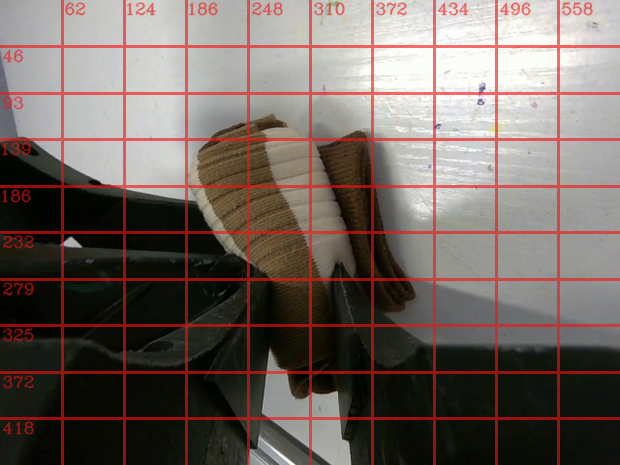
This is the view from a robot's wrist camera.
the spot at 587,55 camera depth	0.093 m
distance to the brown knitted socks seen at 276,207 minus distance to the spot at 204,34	-0.062 m
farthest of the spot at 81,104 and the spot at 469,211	the spot at 81,104
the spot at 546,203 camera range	0.106 m
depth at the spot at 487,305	0.124 m
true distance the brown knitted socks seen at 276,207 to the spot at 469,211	0.063 m
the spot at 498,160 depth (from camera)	0.112 m
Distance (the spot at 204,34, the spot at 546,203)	0.174 m
